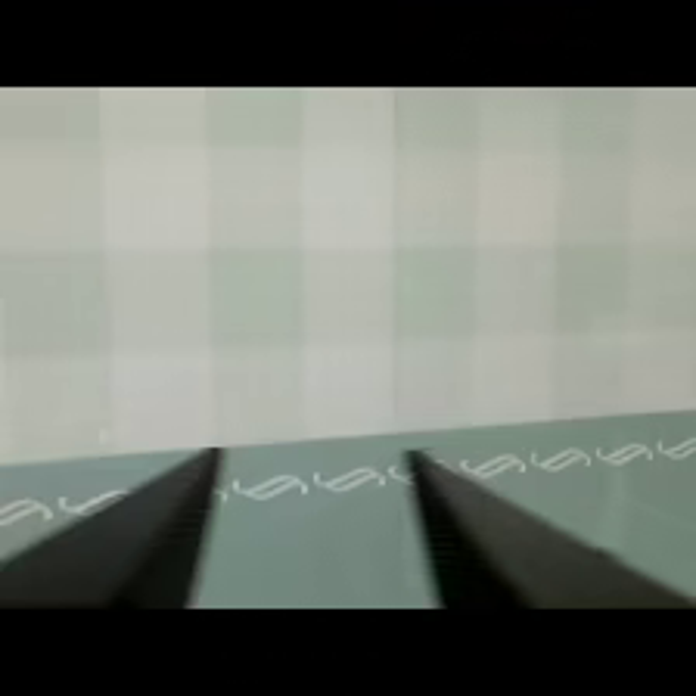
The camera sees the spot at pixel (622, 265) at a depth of fourteen inches.
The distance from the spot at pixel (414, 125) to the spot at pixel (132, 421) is seven inches.
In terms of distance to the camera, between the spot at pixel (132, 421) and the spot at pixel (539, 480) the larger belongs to the spot at pixel (539, 480).
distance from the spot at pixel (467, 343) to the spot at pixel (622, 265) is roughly three inches
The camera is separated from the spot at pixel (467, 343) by thirteen inches.
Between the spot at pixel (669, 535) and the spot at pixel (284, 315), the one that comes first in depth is the spot at pixel (284, 315).
